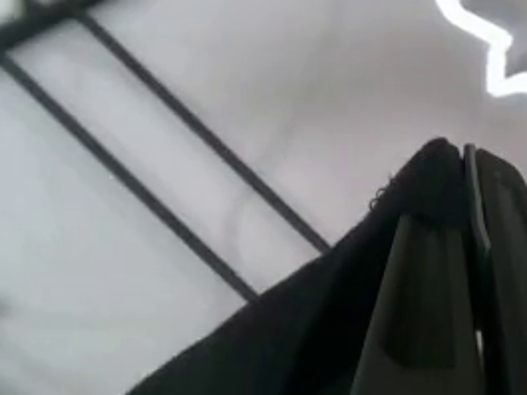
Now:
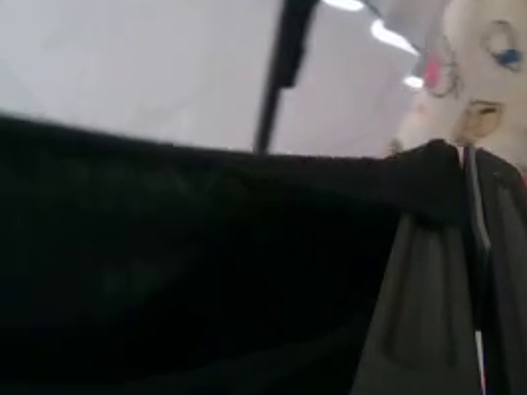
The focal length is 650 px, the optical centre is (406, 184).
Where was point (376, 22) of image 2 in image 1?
out of view
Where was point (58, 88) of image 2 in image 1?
out of view
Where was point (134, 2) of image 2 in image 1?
out of view
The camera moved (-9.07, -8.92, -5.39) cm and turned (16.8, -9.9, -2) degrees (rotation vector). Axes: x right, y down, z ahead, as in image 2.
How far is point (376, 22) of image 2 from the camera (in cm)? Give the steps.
Match in image 1: out of view, so can't triangulate
Depth ≈ 165.3 cm
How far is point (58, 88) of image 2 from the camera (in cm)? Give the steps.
Match in image 1: out of view, so can't triangulate
Depth ≈ 130.8 cm
